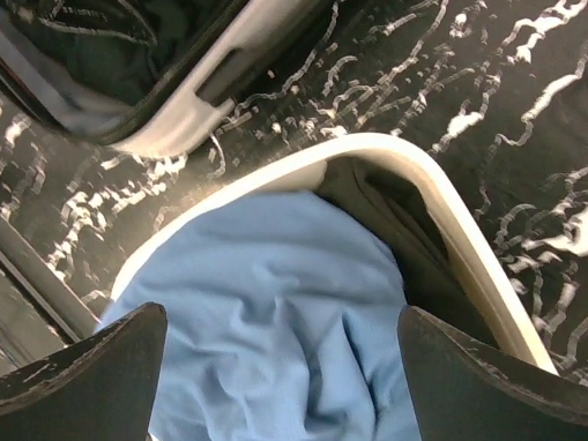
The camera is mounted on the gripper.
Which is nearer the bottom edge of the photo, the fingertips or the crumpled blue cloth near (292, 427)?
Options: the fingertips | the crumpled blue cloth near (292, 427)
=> the crumpled blue cloth near (292, 427)
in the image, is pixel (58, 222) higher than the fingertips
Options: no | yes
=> yes
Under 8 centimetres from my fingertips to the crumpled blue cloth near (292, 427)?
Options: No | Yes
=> No
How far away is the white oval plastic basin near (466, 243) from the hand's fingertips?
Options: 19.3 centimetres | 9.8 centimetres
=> 19.3 centimetres
